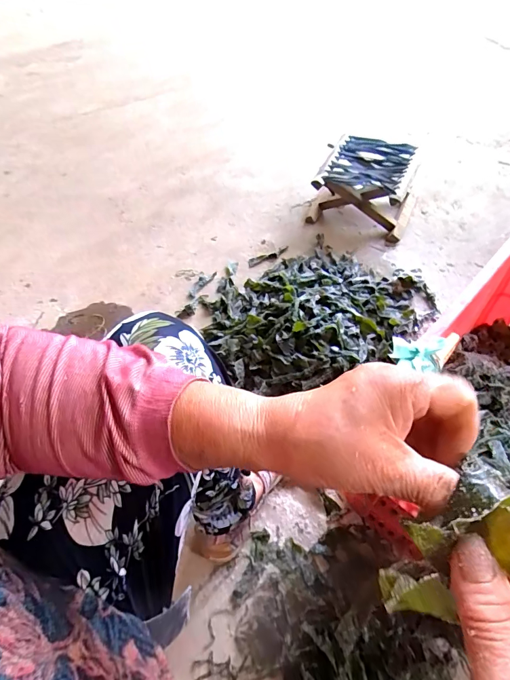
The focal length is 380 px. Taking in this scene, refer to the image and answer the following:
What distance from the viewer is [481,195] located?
1.09 metres

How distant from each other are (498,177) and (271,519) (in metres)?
1.19

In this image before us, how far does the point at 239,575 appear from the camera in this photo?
1.866 feet

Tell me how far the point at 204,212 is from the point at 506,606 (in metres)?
1.08

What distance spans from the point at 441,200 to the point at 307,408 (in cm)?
114.1

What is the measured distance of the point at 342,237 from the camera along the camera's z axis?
102.3 centimetres

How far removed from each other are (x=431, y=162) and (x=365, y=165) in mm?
390

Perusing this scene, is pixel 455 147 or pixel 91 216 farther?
pixel 455 147

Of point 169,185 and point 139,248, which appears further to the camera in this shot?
point 169,185

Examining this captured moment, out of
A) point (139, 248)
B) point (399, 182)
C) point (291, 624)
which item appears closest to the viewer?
point (291, 624)

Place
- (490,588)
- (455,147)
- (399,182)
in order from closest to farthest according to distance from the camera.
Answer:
(490,588) → (399,182) → (455,147)

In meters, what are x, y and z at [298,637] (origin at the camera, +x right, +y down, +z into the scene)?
(0.057, 0.389, 0.500)

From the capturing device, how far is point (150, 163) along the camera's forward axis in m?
1.23

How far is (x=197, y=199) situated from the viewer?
1.14m

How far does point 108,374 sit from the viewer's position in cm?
22.1

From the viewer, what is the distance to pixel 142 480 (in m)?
0.23

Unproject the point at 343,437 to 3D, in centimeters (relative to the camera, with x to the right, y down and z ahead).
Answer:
(4.1, 4.5, 17.6)

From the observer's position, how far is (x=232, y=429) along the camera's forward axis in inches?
7.63

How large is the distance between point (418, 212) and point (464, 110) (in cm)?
55.8

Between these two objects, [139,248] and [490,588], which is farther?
[139,248]

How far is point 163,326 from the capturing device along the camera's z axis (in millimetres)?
316

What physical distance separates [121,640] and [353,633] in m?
0.36

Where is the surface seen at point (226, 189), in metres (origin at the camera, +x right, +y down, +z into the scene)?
(-0.086, -0.449, 1.141)
